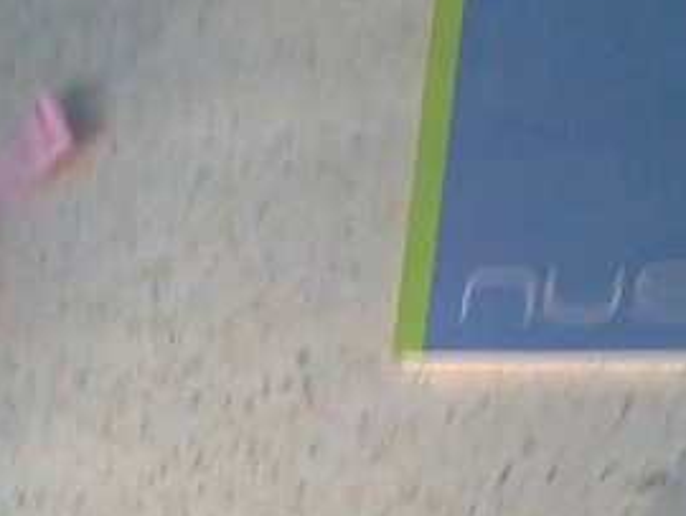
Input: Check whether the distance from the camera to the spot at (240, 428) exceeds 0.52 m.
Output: nope
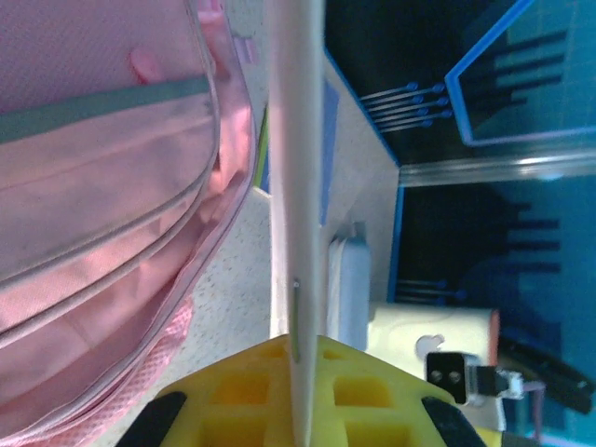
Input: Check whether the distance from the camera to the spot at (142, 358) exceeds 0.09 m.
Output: yep
